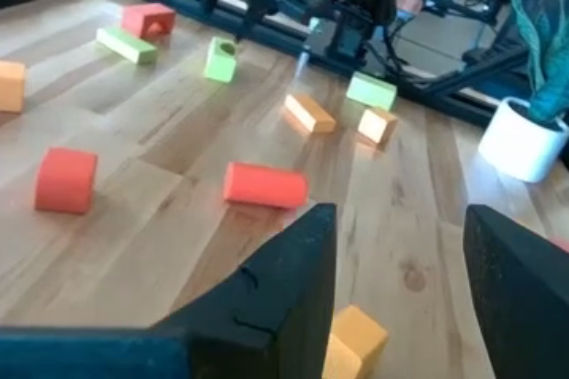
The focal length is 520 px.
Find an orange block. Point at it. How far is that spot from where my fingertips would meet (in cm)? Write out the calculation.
Where the fingertips would meet: pixel (410, 230), depth ≈ 11.0 cm
Orange block: pixel (65, 178), depth ≈ 32.0 cm
Ahead = object depth − fingertip depth = 32.0 − 11.0 = 21.0 cm
Right of the fingertips ≈ -19.6 cm
Down from the fingertips ≈ 0.4 cm
Total distance = √(ahead² + right² + down²) = √(21.0² + (-19.6)² + 0.4²) = 28.7 cm
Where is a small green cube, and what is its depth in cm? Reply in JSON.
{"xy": [221, 65], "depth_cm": 59.2}
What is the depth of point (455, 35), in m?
3.274
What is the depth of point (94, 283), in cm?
29.3
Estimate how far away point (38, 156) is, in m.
0.369
